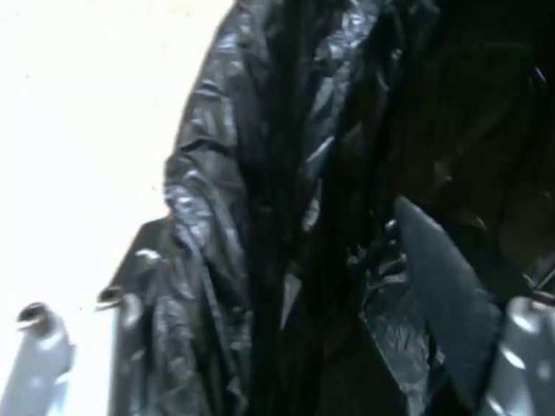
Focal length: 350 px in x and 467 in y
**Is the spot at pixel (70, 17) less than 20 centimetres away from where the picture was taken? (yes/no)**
no

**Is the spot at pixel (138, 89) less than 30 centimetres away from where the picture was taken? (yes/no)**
no

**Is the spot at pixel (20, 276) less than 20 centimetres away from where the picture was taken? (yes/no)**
no

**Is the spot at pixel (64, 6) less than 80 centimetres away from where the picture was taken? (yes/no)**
yes

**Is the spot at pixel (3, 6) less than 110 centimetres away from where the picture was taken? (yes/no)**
yes

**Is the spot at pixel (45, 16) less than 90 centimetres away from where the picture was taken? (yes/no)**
yes

